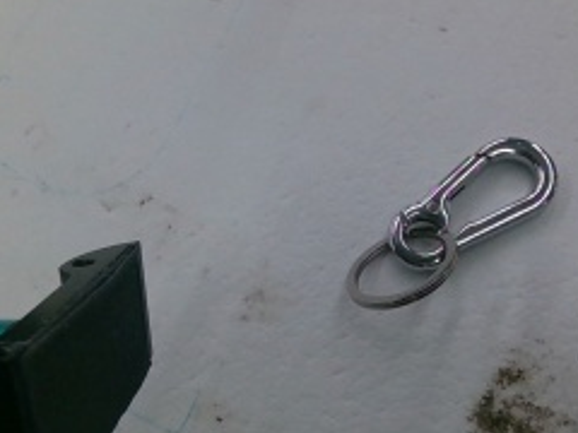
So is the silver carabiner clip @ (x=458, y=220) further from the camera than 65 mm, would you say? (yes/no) Yes
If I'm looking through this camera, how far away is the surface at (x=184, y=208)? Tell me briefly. It's 173 mm away.
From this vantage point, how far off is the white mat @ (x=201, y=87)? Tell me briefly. Estimated at 191 mm.
